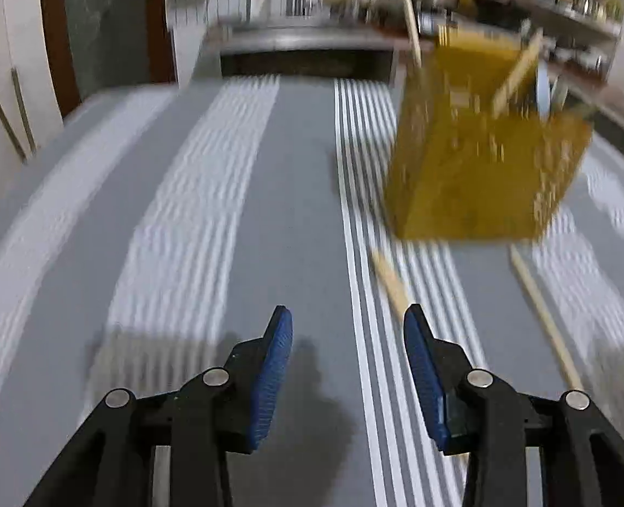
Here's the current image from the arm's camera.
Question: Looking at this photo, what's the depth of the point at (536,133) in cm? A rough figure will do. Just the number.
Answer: 19

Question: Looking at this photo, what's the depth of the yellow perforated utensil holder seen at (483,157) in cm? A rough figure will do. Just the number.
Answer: 21

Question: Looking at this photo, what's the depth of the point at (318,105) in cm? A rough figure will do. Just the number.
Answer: 45

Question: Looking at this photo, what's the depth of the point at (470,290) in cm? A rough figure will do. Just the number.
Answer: 24

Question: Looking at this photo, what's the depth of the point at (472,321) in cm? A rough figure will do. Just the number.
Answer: 22

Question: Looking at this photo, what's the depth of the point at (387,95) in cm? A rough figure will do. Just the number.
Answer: 49

